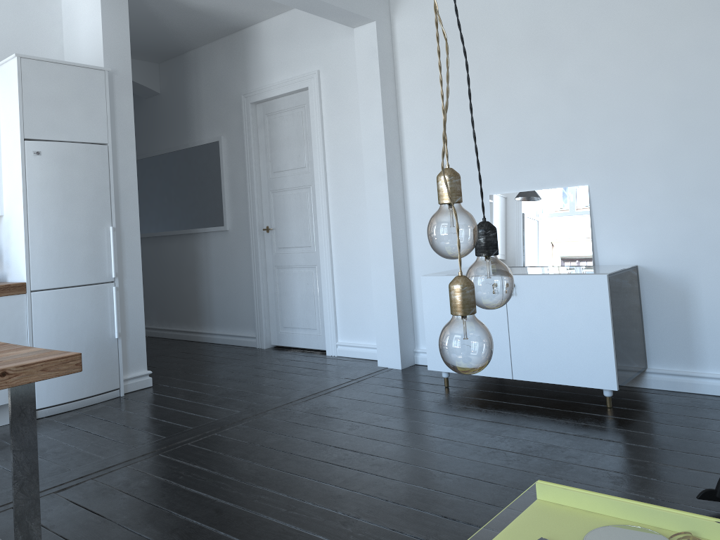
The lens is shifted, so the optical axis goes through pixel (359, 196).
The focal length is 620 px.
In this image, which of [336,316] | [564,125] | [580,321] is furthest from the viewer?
[336,316]

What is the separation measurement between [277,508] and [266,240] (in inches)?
144

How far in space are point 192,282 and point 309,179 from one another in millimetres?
2022

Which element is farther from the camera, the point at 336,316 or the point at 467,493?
the point at 336,316

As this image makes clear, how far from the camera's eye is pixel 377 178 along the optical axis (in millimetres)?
4750

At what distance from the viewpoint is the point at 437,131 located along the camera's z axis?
4634mm

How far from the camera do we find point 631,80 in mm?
3745

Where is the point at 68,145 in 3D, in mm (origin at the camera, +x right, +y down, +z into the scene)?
(-1999, -350, 4247)

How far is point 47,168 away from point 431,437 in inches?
118

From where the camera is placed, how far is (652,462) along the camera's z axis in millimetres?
2609

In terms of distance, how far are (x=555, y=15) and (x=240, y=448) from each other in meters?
3.23

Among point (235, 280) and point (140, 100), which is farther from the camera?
point (140, 100)

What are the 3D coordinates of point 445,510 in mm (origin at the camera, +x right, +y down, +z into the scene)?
(318, 1169, 2306)

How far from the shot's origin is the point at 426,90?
470 cm

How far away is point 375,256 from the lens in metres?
4.77

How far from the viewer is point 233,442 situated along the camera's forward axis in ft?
10.6

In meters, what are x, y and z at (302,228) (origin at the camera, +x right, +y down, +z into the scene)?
(-0.52, 0.29, 5.63)

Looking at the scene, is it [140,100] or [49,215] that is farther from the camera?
[140,100]

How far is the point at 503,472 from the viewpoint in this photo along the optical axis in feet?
8.56

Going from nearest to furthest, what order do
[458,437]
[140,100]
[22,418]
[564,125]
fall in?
[22,418] < [458,437] < [564,125] < [140,100]

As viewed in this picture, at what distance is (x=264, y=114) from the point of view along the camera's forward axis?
596 cm

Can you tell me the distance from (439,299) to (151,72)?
15.1 feet

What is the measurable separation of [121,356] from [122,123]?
1.71 metres
